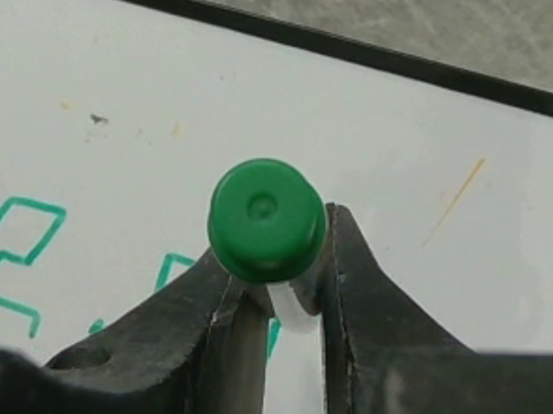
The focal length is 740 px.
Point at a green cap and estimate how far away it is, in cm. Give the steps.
Location: (264, 213)
Opposite edges: (268, 159), (268, 281)
Apparent size = 281 - 159 = 122 px
True size ≈ 1.6 cm
Depth = focal length × true size / apparent size = 740 × 1.6 / 122 = 9.7 cm
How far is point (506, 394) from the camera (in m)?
0.033
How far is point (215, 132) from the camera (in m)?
0.202
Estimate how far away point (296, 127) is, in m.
0.198
